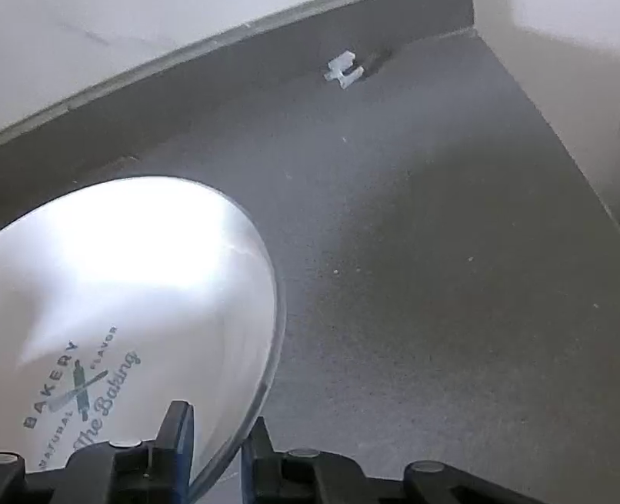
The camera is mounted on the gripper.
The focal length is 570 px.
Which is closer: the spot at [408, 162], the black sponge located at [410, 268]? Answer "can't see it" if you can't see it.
can't see it
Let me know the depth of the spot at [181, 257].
192 millimeters
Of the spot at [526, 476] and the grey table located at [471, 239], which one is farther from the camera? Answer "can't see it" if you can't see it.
the grey table located at [471, 239]
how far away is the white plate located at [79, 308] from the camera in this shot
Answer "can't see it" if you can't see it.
200 millimeters
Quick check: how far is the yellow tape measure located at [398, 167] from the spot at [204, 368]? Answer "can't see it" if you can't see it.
can't see it
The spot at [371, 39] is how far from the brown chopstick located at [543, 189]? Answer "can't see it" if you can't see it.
can't see it
